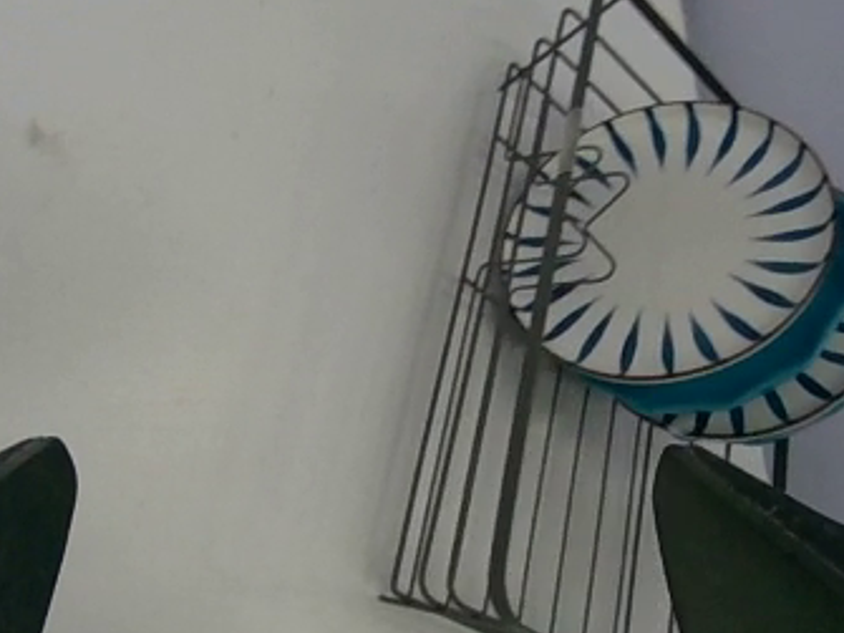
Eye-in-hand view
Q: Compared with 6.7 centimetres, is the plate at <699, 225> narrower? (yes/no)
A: No
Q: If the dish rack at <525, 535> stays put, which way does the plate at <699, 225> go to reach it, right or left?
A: Left
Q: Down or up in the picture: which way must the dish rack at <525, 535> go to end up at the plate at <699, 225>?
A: Up
